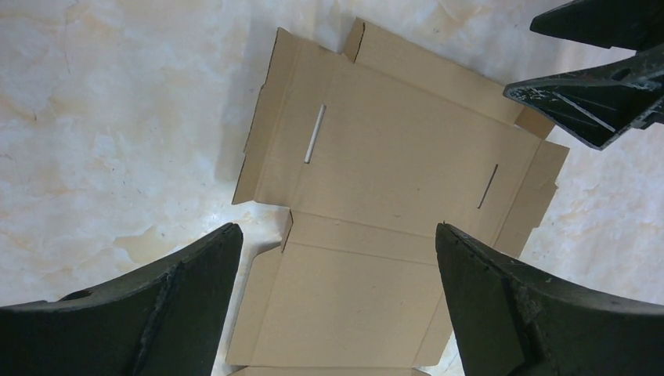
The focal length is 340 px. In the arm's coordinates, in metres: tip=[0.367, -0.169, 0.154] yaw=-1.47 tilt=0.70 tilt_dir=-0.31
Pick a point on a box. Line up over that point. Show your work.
Box: at (388, 149)
Spot straight below the gripper: (283, 173)
Error right in the picture ≈ 0.095 m
Error up in the picture ≈ 0.018 m
Picture right, in the arm's axes = (cos(yaw), sin(yaw)) = (cos(-1.47), sin(-1.47)) = (0.101, -0.995)
Picture up, in the arm's axes = (-sin(yaw), cos(yaw)) = (0.995, 0.101)
Move = error right × picture right + error up × picture up = 0.095 × (0.101, -0.995) + 0.018 × (0.995, 0.101) = (0.028, -0.093) m
Target = tip + move = (0.367, -0.169) + (0.028, -0.093) = (0.395, -0.262) m
Distance to move = √(0.028² + (-0.093)²) = 0.097 m
Lined up already (within 0.02 m)? 0.097 ≥ 0.02, so no
